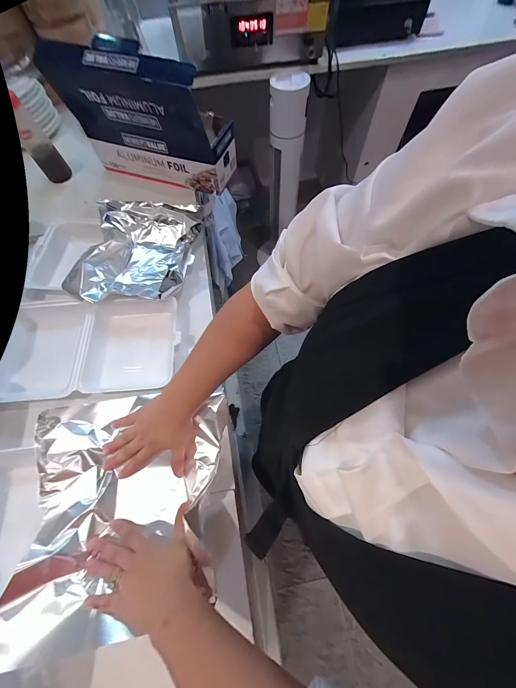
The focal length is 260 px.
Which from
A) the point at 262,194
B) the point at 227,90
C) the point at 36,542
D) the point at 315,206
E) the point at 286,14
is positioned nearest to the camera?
the point at 315,206

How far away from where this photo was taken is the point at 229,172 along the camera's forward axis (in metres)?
0.622

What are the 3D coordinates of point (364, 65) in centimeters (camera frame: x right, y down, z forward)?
(36.7, -96.0, 88.8)

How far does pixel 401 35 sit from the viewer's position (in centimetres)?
90.8

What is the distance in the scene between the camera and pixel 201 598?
27.5 cm

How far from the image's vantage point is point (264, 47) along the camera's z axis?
2.658 feet

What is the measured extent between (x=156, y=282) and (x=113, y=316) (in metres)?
0.108

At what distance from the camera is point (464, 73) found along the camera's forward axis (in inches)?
39.36

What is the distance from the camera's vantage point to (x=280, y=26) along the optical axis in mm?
777

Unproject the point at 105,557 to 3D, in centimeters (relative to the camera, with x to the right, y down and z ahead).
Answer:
(-20.2, 28.2, 34.0)

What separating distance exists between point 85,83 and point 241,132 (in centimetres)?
82.8

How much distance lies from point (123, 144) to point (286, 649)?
1578mm

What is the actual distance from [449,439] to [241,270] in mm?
1530

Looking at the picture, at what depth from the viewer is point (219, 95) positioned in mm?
931

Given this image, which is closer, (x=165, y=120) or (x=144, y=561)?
(x=144, y=561)

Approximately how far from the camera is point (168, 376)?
47.8 centimetres

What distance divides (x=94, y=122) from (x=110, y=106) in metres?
0.085

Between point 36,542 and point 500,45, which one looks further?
point 500,45

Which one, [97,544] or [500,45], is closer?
[97,544]

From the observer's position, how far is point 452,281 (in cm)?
14.0

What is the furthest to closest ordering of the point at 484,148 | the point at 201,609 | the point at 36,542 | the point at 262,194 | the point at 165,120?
the point at 262,194 > the point at 165,120 > the point at 36,542 > the point at 201,609 > the point at 484,148

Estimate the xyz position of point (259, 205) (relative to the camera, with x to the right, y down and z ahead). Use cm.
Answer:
(1.2, -83.8, 155.9)

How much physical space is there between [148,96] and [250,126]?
2.623 feet
